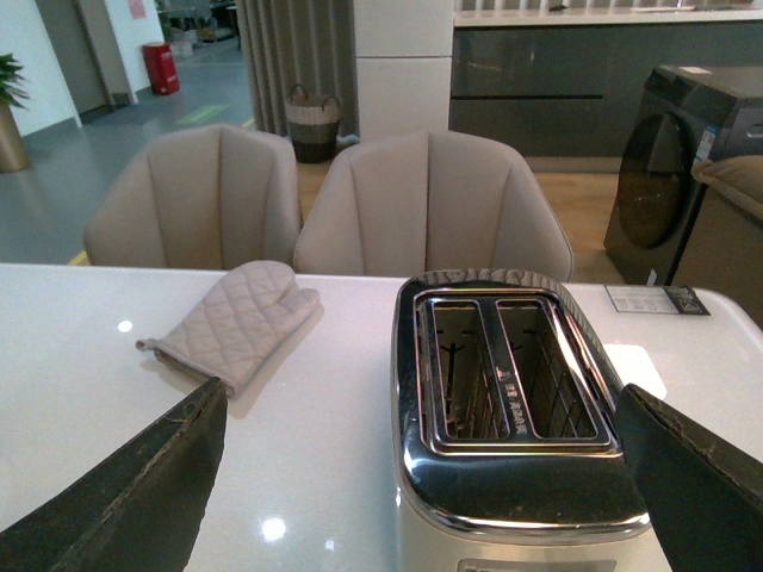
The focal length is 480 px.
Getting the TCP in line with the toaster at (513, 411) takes 0.08 meters to the right and 0.15 meters down.
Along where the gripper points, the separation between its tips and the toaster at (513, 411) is 0.15 meters.
